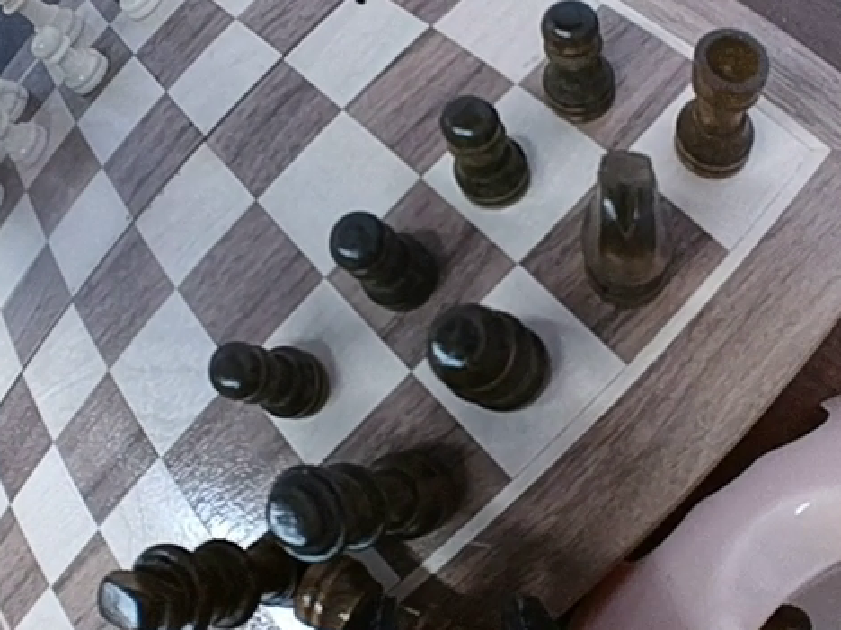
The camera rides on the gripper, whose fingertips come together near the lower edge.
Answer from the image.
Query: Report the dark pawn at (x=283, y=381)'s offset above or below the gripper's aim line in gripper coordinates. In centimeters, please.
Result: up 2.6 cm
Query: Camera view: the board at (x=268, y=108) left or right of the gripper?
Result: left
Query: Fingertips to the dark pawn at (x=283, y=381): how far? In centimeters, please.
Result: 5.5 cm
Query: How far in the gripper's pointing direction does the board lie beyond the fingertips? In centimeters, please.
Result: 9.5 cm
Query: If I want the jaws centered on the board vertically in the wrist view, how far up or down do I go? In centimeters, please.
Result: up 7.3 cm
